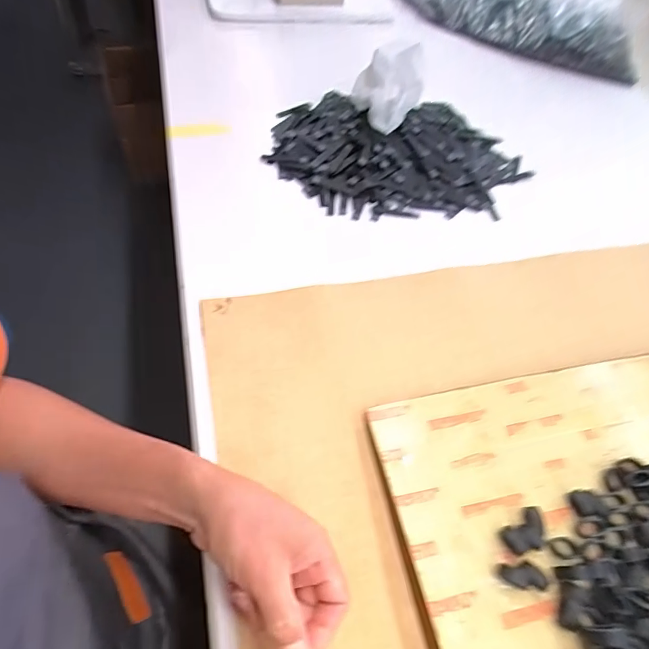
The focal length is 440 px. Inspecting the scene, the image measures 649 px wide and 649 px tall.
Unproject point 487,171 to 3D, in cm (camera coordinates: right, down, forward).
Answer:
(21.1, -19.8, 57.6)

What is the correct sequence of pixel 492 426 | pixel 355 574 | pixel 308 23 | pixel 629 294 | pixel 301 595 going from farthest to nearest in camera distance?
pixel 308 23, pixel 629 294, pixel 492 426, pixel 355 574, pixel 301 595

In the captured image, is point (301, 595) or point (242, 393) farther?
point (242, 393)

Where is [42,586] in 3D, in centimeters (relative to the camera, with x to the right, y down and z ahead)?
(-16.8, 15.6, 26.5)

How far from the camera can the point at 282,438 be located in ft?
1.250

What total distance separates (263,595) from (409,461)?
157 millimetres

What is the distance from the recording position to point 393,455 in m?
0.368

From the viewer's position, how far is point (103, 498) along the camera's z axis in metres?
0.311

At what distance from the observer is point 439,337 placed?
439 mm

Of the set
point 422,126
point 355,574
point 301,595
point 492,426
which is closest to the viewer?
point 301,595

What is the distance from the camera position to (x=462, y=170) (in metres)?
0.563

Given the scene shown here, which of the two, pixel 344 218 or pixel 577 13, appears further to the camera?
pixel 577 13

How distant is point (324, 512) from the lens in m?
0.352

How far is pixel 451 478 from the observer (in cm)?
36.0

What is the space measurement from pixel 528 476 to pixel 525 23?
2.505 ft

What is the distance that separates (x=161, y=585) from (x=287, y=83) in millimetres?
882

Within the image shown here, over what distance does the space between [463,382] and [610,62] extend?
2.184ft

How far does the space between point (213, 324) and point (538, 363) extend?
314 millimetres

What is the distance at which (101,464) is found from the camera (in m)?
0.311

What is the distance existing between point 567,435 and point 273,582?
278 mm

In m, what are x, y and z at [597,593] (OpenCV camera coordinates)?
(0.191, 0.188, 0.311)

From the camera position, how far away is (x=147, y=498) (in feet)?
0.994

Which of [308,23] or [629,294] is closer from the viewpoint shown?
[629,294]
